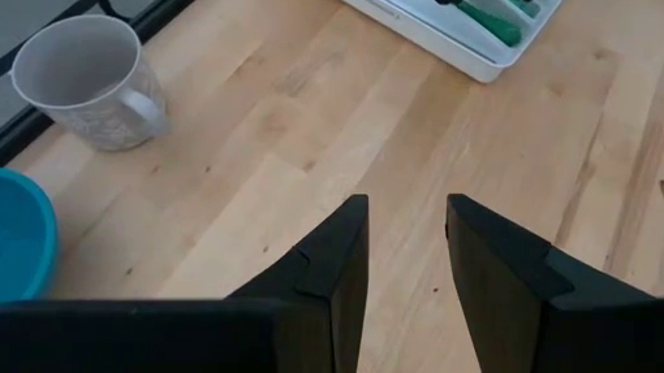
To tow the speckled grey mug toward the nearer side edge of the picture, do you pull it right? Answer: no
Is the speckled grey mug inside a full-height crop that spans from the image's left edge to the gripper? Answer: yes
